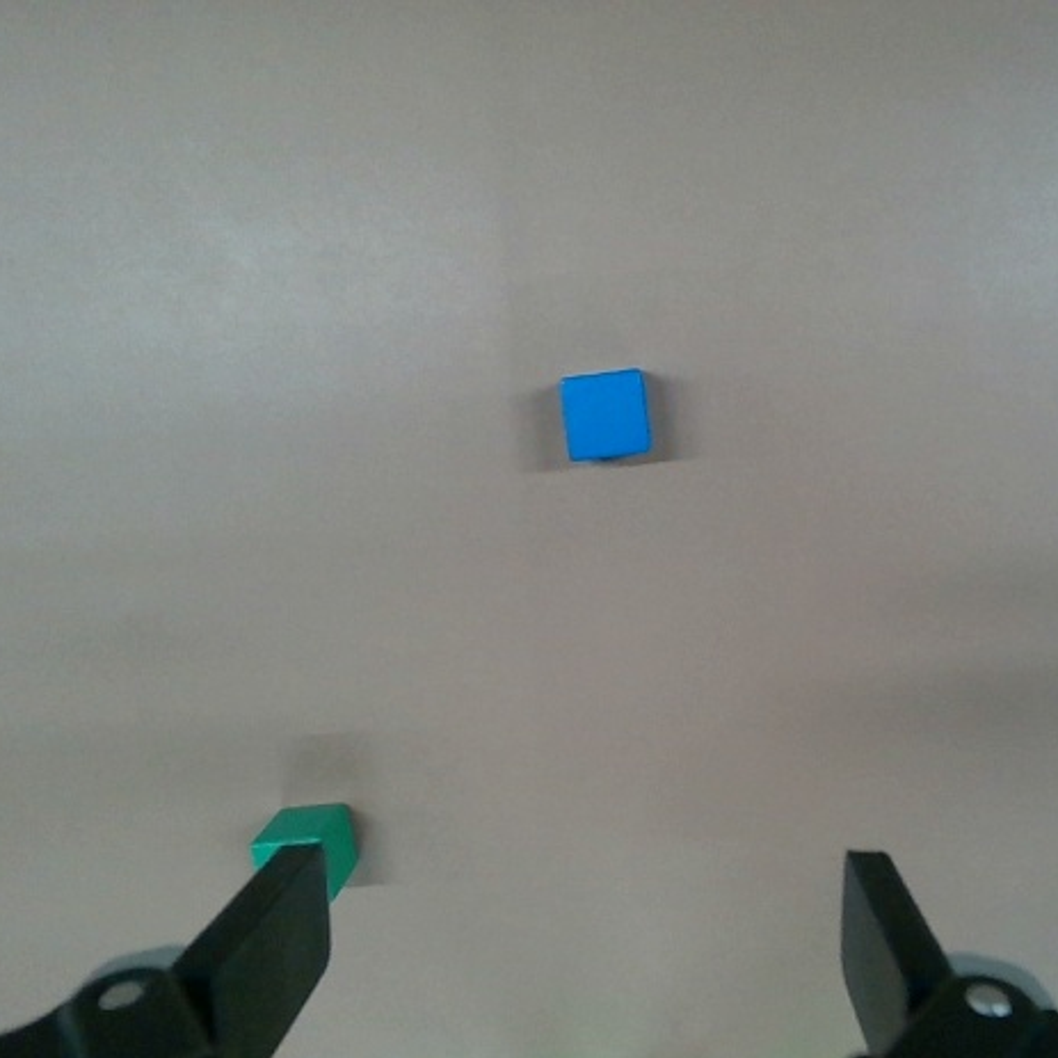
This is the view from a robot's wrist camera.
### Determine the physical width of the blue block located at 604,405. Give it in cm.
Just about 4.9 cm.

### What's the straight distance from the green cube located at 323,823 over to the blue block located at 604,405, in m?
It comes to 0.352 m.

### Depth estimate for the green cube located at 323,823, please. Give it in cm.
Maybe 61.2 cm.

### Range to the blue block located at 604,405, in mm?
About 521 mm.

